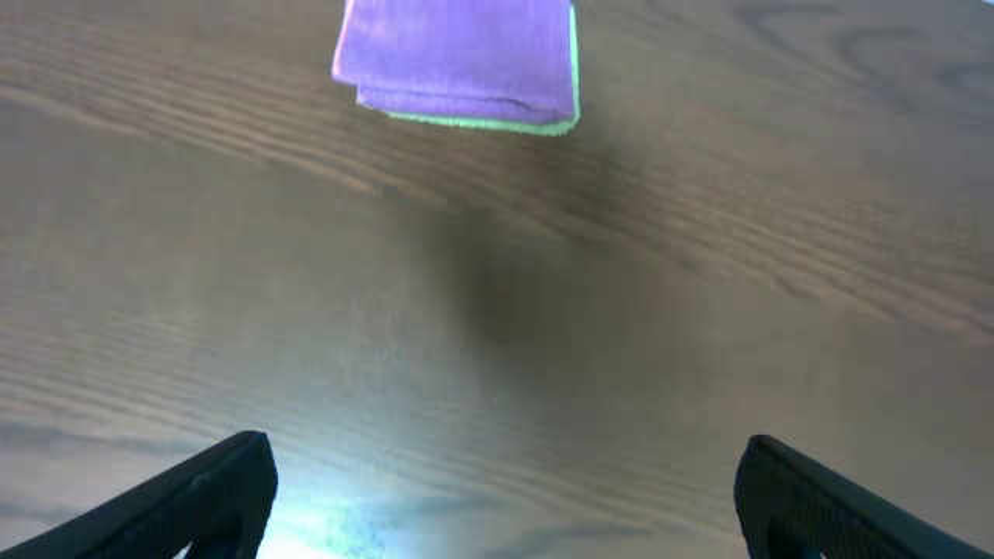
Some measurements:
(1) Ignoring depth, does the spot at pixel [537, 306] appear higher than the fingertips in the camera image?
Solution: Yes.
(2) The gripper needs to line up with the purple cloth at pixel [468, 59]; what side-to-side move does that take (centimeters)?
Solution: Left by 2.2 cm.
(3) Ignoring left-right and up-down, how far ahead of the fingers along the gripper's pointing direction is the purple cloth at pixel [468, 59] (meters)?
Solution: 0.289 m.
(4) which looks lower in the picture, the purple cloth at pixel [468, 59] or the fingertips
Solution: The fingertips.
